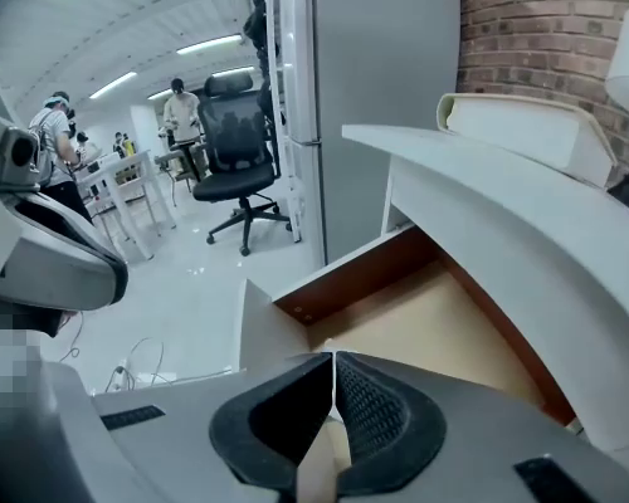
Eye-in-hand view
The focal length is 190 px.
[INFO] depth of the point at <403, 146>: 9.8 centimetres.
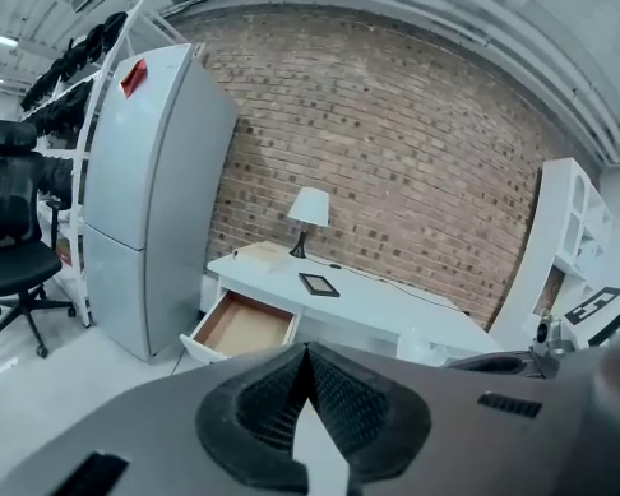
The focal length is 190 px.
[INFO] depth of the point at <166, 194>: 70.1 centimetres.
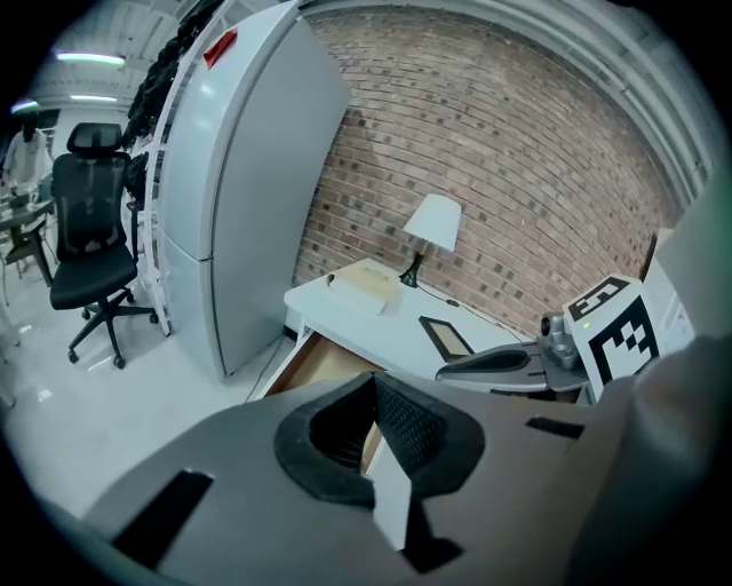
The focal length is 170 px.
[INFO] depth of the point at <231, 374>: 74.5 centimetres.
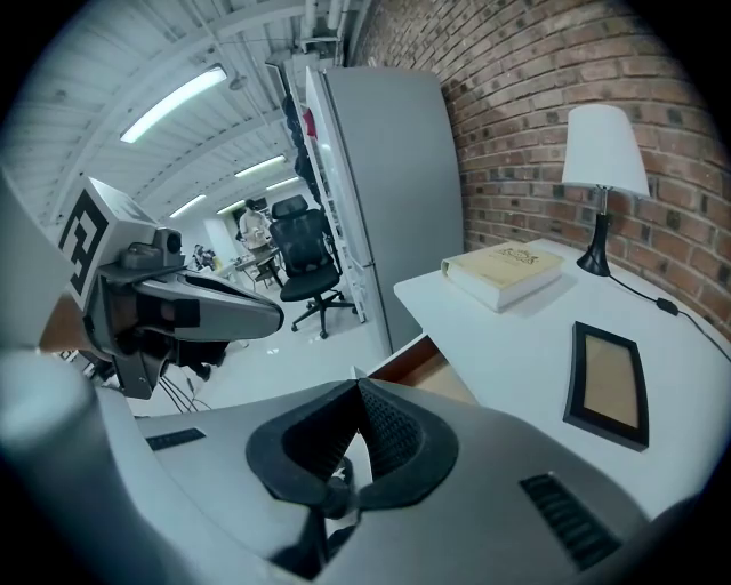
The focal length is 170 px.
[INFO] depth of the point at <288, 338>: 154.7 centimetres.
